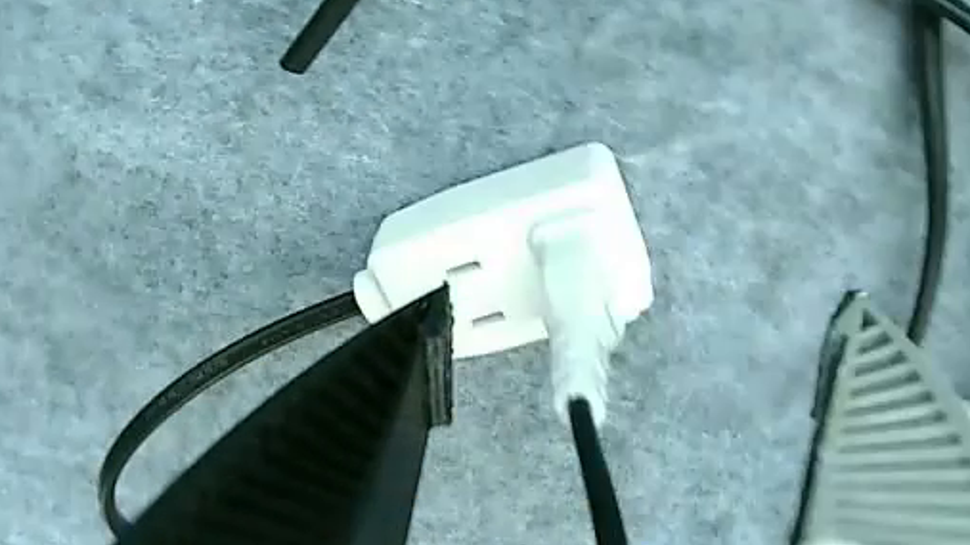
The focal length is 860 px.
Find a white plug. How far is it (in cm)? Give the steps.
Location: (475, 236)
Opposite edges: (471, 182), (523, 343)
Span in the image = √((523 − 471)² + (343 − 182)²) = 169 px
Physical span ≈ 3.4 cm
Distance from the camera = focal length × physical span / span in the image = 860 × 3.4 / 169 = 17.3 cm
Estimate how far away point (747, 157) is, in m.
0.169
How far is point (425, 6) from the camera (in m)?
0.157
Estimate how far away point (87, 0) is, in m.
0.160
